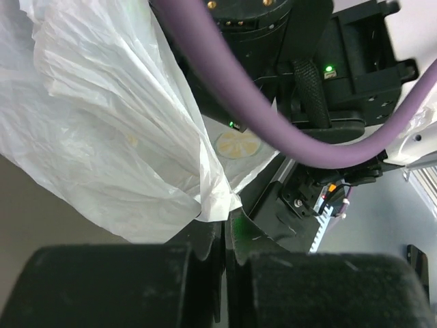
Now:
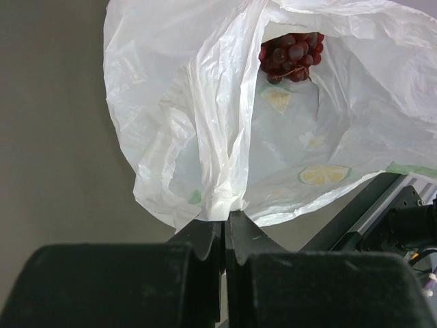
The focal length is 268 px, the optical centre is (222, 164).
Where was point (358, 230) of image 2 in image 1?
[279, 179]
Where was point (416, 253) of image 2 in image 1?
[332, 186]
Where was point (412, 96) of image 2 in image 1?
hidden
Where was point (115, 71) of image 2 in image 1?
out of view
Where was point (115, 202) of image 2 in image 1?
[7, 227]
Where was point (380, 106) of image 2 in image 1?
hidden
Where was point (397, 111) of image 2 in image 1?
hidden
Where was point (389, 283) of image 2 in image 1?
on the gripper
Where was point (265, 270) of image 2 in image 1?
on the gripper
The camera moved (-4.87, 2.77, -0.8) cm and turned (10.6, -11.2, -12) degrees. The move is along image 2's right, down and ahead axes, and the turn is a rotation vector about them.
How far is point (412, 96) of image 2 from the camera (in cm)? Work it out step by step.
Match in image 1: hidden, so can't triangulate
Depth by eye ~ 33.4 cm
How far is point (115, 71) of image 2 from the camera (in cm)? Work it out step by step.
Match in image 1: out of view, so can't triangulate
Depth by eye ~ 25.0 cm
